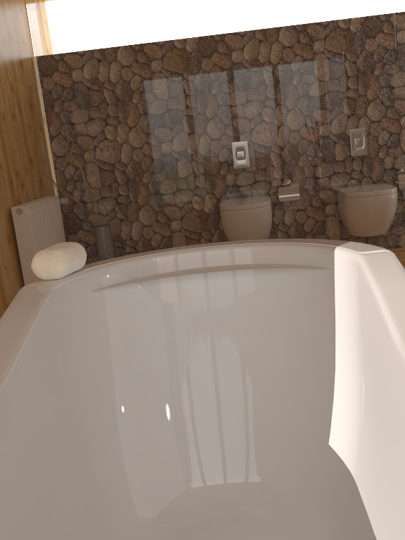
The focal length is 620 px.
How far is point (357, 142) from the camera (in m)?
4.639
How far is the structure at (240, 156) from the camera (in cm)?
470.0
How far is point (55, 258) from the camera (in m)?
1.498
